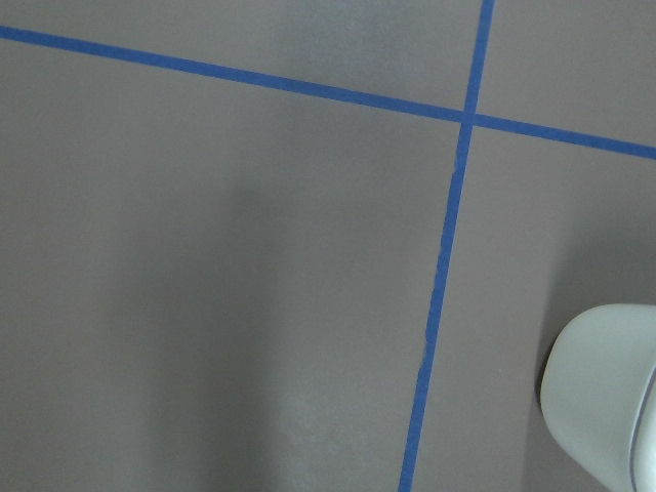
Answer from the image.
Check whether the distance from the camera to the spot at pixel <423, 420> exceeds 50 centimeters. Write 1 for yes and 0 for no.
=> 0
Please tell me the depth of the spot at pixel <381, 467> as seen from the camera. Round it.
=> approximately 38 centimeters
What's the distance between the spot at pixel <557, 185> and the spot at pixel <440, 137>? Round it.
=> approximately 10 centimeters
